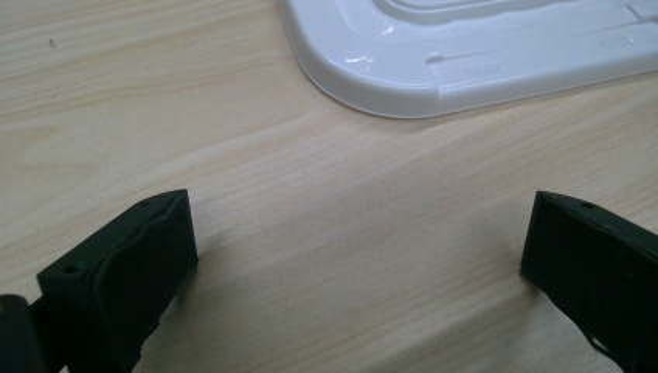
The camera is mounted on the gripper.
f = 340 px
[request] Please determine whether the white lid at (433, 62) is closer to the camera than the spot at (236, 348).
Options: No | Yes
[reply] No
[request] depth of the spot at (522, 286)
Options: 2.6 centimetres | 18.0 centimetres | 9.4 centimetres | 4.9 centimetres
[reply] 9.4 centimetres
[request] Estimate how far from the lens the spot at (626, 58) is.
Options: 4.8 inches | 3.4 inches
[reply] 4.8 inches
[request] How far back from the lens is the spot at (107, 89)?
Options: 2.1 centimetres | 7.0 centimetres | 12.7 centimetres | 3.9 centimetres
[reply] 12.7 centimetres
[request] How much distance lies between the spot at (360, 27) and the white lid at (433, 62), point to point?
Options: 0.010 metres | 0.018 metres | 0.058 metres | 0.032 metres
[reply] 0.032 metres
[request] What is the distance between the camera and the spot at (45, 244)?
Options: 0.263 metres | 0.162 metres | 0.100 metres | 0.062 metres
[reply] 0.100 metres
